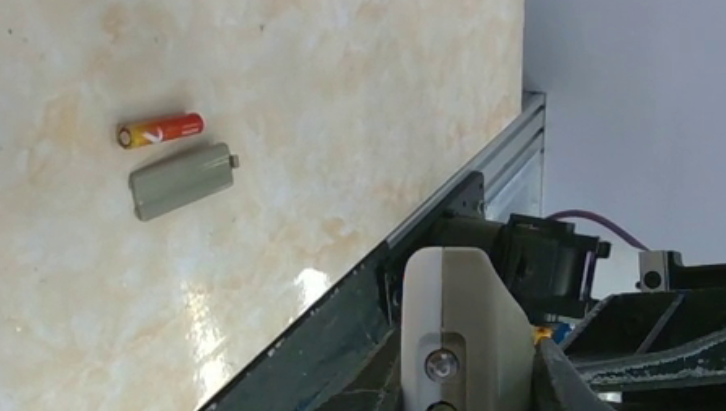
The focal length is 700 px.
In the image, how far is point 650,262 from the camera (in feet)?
0.748

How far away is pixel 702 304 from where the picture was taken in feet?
0.649

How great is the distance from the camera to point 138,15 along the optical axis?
1.083 ft

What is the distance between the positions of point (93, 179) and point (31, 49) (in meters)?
0.058

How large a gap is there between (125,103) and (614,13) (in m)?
0.592

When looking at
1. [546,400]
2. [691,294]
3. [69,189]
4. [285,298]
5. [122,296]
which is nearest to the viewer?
[546,400]

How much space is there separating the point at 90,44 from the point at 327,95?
17.5cm

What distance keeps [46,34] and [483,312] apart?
24.6cm

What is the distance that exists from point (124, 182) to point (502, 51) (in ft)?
1.568

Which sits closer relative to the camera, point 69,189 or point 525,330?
point 525,330

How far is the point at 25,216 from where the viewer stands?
29.8cm

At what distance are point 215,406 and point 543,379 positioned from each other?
1.099ft

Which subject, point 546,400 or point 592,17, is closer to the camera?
point 546,400

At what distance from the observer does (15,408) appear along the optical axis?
0.306m

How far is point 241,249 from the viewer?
41.4cm

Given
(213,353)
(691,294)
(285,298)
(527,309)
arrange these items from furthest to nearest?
(527,309)
(285,298)
(213,353)
(691,294)

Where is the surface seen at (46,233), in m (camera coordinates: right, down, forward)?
(-0.127, 0.012, 0.307)

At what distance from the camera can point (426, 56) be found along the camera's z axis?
1.869 feet

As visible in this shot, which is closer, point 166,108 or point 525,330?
point 525,330

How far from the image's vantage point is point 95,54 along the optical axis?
0.314m

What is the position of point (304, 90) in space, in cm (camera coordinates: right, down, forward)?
(-3.3, -6.9, 44.1)

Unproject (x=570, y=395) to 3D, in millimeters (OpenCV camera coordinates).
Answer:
(31, 29, 101)

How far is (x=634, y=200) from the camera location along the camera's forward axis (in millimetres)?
836
